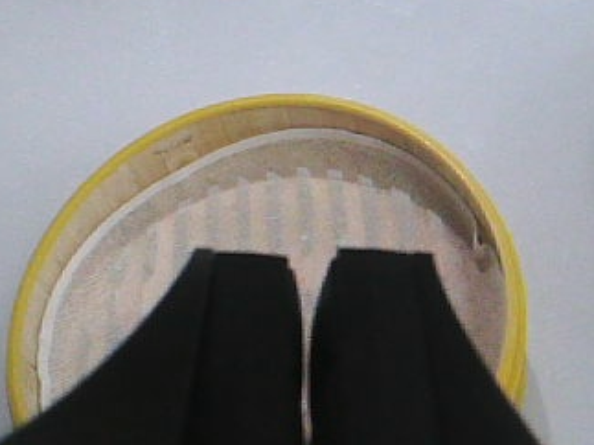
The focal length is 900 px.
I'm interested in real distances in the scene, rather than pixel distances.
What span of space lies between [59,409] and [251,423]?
0.056 feet

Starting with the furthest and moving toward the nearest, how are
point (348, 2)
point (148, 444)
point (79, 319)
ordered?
point (348, 2) > point (79, 319) > point (148, 444)

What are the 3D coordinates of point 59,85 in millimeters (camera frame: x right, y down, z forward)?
(-149, -86, 563)

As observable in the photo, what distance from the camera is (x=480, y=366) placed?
3.72 inches

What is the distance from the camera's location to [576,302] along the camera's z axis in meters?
0.433

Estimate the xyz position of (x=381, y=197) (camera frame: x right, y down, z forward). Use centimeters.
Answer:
(4.2, -1.2, 44.8)

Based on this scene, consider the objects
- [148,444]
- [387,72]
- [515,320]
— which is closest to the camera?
[148,444]

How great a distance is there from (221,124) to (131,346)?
371 mm

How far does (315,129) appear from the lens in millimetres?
458

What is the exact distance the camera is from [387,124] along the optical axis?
1.407 feet

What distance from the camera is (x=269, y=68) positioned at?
0.544m

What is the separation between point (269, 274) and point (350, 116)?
337mm

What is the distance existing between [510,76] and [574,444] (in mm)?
209

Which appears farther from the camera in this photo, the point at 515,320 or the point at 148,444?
the point at 515,320

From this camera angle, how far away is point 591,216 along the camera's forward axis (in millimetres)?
455

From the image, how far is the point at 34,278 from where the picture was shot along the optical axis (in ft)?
1.356

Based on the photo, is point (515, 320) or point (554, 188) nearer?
point (515, 320)

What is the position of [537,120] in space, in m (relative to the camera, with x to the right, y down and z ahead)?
(0.132, -0.056, 0.491)

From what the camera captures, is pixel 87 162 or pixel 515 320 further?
pixel 87 162

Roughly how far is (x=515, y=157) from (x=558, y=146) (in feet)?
0.076

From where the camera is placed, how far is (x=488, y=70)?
515 millimetres

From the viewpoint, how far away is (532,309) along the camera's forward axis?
436 mm

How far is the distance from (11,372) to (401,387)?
33.0cm
